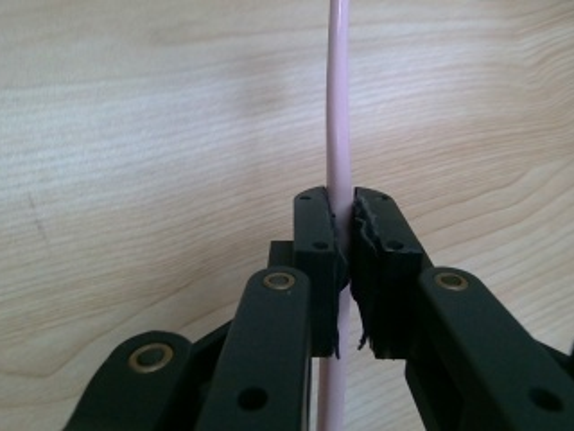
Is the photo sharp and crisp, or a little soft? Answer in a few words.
A little soft
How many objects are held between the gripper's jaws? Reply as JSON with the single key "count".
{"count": 1}
Work out how far the spot at pixel 38,133 is from the camera's viewpoint. Give it in centimeters. Roughly is fine. Answer in JSON.
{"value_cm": 14}
What's the camera depth reading for the thin pink handle at pixel 338,108, in centimeters? Roughly is fine. Answer in JSON.
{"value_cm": 10}
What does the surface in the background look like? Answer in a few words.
Light wood grain
